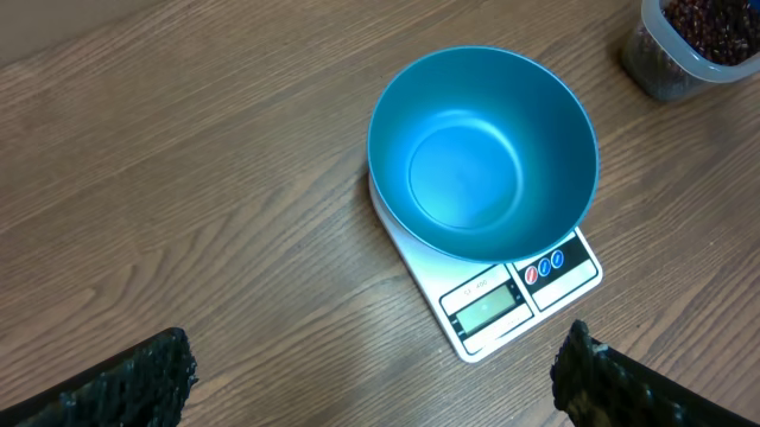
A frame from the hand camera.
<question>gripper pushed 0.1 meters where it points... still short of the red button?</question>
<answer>Yes</answer>
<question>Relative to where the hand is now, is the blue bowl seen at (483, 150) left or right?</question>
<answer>Right</answer>
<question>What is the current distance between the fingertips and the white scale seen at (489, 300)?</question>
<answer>0.256 meters</answer>
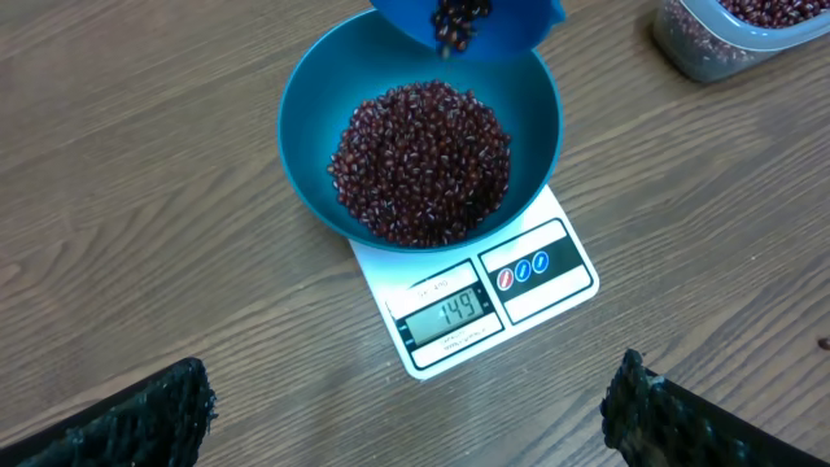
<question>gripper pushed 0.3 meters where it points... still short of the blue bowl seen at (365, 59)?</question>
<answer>No</answer>
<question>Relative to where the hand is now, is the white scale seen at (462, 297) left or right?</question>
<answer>Right</answer>
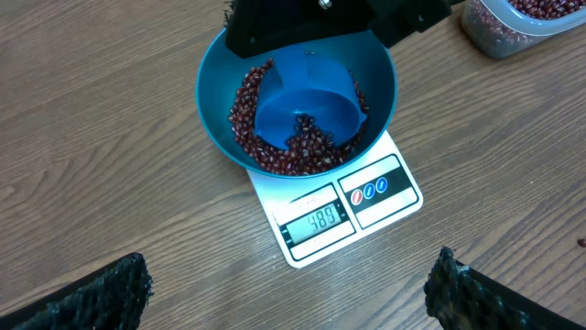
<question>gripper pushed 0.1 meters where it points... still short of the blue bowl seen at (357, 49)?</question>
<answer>Yes</answer>
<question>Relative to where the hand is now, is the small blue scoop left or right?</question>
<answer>Right</answer>
